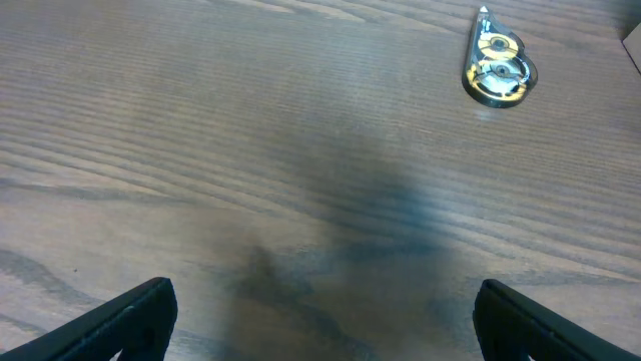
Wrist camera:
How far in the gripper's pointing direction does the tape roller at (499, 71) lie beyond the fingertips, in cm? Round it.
I'd say 17 cm.
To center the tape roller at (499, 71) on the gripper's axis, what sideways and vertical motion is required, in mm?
Shift 123 mm right and 42 mm up.
